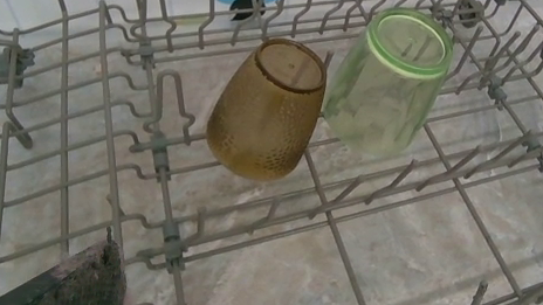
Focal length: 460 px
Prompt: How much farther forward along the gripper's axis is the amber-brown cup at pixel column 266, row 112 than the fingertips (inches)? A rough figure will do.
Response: 7 inches forward.

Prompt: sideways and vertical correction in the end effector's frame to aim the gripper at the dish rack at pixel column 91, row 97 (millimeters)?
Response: Go 226 millimeters to the left and 109 millimeters down.

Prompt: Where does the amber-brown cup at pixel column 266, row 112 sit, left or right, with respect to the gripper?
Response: Left, no doubt.

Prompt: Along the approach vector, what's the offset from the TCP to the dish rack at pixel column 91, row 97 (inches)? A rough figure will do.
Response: That'd be 12 inches.

